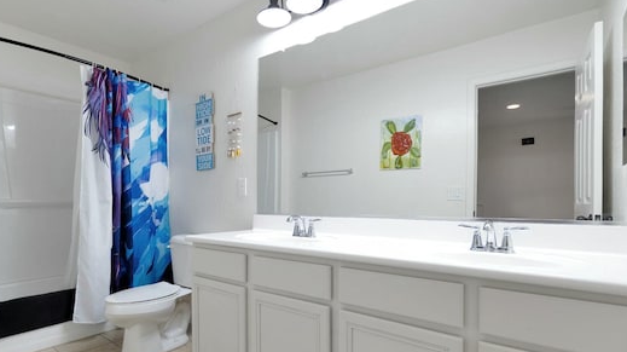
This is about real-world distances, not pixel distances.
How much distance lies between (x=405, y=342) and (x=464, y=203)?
0.72 meters

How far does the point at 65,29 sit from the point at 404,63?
2719mm

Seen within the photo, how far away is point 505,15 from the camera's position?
1.44 metres

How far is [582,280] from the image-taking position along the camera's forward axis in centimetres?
80

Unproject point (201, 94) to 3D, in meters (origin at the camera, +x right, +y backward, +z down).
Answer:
(-0.90, -2.52, -0.64)

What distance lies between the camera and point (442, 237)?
1.49m

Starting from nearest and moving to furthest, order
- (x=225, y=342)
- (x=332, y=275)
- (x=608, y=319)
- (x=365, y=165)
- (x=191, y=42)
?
(x=608, y=319), (x=332, y=275), (x=225, y=342), (x=365, y=165), (x=191, y=42)

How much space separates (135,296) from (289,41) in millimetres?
1867

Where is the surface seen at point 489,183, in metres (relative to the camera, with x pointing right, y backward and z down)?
(0.76, -1.43, 0.03)

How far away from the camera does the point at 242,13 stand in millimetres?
2298

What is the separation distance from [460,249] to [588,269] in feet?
1.39

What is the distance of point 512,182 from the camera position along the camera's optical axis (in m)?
1.38

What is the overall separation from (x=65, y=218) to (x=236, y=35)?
2.26m

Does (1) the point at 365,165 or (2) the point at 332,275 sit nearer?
(2) the point at 332,275

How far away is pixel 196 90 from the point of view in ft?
8.38

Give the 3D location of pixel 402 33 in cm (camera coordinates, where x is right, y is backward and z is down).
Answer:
(44, -168, -72)

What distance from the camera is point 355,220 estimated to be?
69.4 inches

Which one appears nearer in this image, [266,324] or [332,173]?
[266,324]

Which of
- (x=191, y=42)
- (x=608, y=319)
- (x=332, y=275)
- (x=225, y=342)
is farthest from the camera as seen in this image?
(x=191, y=42)

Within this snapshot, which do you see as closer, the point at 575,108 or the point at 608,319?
the point at 608,319

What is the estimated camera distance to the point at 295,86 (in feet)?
6.72

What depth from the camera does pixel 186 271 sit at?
2.26m

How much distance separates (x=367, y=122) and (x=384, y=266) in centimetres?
90
